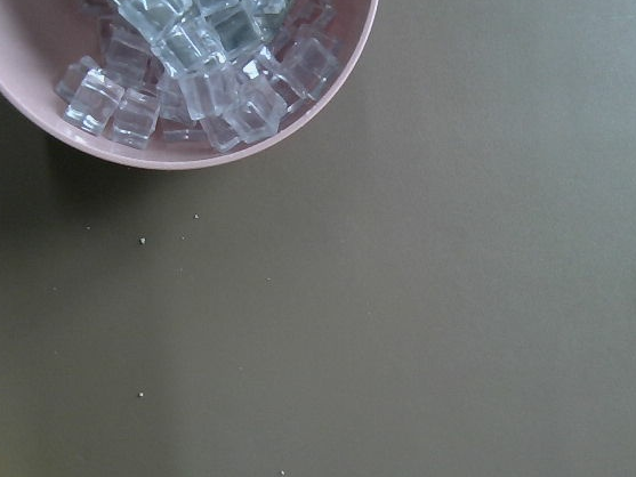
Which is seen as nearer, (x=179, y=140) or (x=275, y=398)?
(x=179, y=140)

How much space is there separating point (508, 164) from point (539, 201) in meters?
0.03

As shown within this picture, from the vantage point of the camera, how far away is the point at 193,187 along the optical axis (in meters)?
0.34

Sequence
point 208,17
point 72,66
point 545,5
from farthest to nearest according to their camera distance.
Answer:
point 545,5, point 72,66, point 208,17

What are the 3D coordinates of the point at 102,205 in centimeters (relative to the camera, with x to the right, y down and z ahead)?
(-13.8, -2.1, 33.4)

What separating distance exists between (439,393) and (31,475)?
0.27m

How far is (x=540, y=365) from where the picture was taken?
367 millimetres

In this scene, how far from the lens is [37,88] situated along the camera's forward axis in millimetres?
259

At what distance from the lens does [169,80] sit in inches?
10.74

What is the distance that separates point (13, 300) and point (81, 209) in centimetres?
7.2

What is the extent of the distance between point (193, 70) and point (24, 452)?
26.6 centimetres

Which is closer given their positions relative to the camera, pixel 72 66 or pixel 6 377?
pixel 72 66

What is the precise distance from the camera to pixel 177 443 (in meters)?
0.34

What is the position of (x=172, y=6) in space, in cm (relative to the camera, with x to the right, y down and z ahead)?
(-6.9, -11.1, 24.9)

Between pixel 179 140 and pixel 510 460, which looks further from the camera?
pixel 510 460

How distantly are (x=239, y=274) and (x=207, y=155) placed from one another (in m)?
0.10

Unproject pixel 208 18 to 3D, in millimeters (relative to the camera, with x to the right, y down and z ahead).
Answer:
(-53, -107, 254)

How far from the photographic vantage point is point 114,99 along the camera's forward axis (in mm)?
271

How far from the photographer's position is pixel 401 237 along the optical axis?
354mm

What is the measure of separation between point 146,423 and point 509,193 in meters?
0.28

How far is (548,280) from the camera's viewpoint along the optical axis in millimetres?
365

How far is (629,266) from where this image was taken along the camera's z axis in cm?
37.1

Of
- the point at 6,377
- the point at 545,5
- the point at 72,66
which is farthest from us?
the point at 545,5
